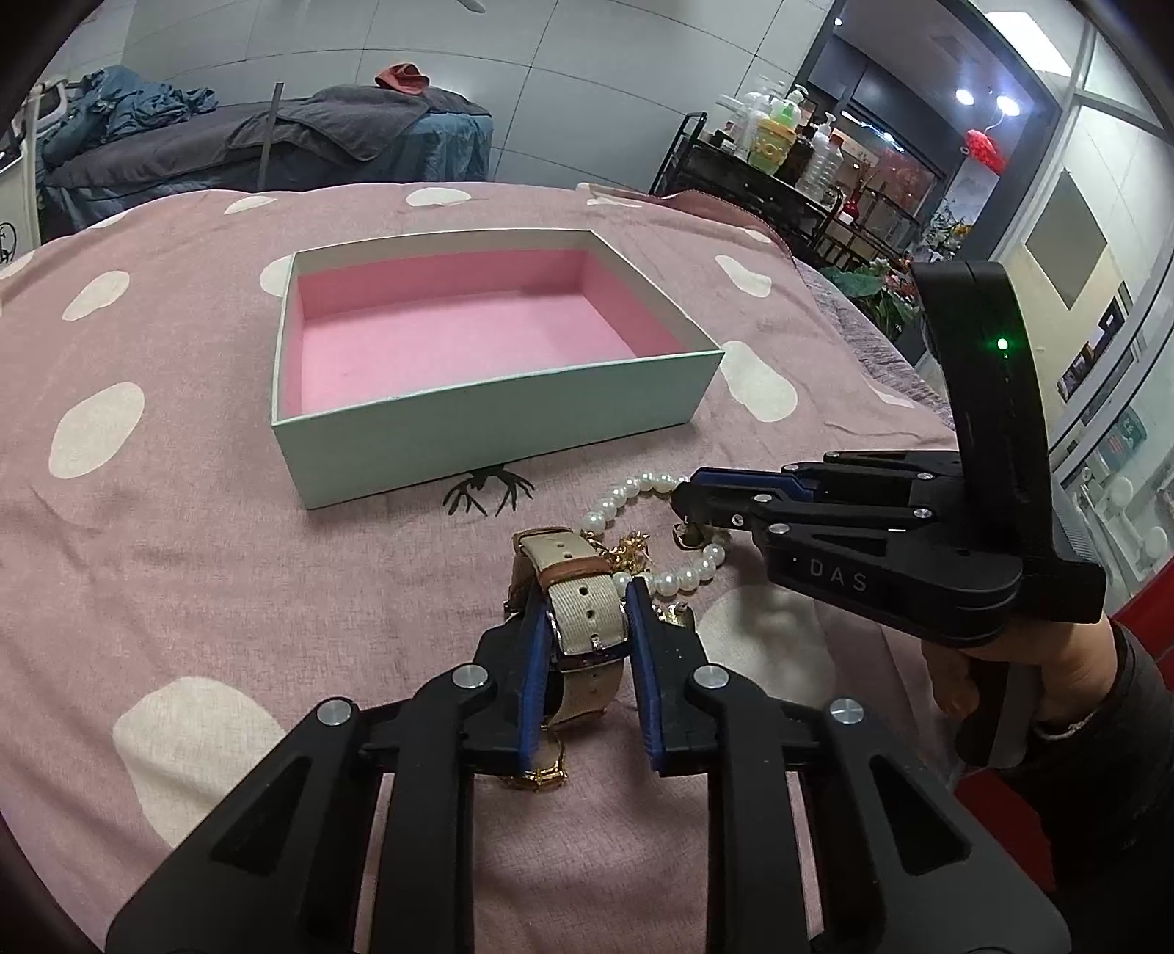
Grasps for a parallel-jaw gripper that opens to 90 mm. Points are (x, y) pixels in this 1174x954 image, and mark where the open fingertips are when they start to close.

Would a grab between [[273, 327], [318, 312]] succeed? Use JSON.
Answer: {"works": false, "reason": "off_balance"}

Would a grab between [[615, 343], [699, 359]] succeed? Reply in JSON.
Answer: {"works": true}

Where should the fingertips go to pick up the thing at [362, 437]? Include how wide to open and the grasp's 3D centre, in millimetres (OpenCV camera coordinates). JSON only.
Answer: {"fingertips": [[276, 318], [317, 321]], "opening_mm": 28, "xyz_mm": [-158, -84, 199]}

